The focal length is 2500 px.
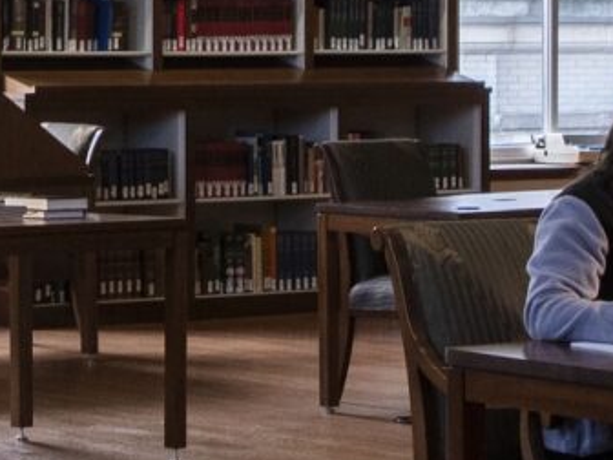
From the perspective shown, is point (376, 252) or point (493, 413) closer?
point (493, 413)

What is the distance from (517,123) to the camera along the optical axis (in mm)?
11740

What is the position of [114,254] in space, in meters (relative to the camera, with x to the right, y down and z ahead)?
(-0.73, 0.09, 9.50)

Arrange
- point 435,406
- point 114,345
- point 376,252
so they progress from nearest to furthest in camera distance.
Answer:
point 435,406 < point 376,252 < point 114,345

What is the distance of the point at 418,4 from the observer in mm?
10698

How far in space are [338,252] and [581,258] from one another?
3.38 meters

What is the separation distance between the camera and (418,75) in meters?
10.4

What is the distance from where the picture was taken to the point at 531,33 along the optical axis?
38.6 ft

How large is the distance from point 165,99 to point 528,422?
5968mm

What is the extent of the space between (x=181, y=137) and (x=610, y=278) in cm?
596

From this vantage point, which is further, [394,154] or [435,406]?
[394,154]

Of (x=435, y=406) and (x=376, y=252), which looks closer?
(x=435, y=406)

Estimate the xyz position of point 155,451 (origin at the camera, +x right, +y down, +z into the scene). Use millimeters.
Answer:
(-390, 576, 6499)

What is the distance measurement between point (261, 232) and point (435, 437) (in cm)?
618

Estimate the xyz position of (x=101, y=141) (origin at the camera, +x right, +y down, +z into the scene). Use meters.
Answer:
(-0.81, -0.35, 9.84)

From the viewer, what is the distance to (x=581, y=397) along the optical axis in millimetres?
3450

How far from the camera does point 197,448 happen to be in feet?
21.6

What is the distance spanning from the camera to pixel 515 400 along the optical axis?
11.7ft

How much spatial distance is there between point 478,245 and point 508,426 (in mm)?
295

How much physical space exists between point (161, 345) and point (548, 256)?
17.1ft

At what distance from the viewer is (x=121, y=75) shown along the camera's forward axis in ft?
31.9

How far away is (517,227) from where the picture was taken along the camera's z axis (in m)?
4.15

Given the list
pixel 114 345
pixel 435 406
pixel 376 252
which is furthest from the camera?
pixel 114 345
